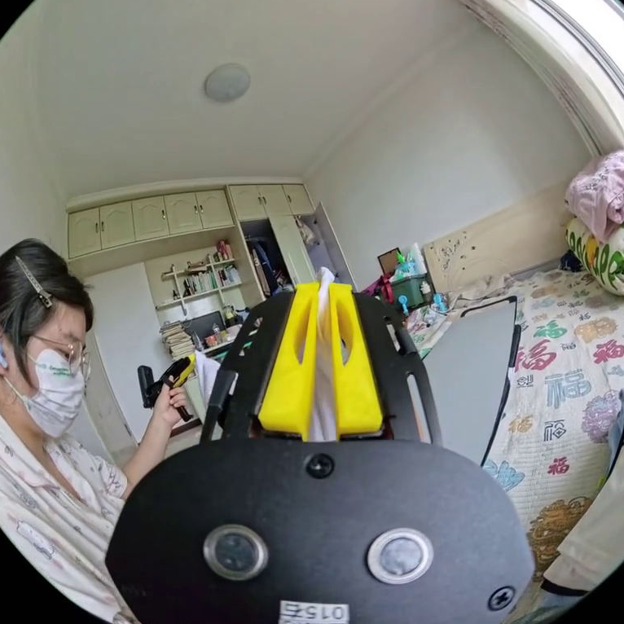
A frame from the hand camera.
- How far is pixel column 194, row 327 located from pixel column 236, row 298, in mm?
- ~659 mm.
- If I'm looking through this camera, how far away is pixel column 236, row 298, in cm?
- ~277.7 cm.
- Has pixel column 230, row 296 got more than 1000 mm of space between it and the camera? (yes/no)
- Yes.
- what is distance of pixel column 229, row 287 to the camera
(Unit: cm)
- ~269.1 cm.
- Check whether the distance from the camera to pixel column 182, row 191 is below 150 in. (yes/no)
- Yes.
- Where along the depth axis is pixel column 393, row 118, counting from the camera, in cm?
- ~173.1 cm.
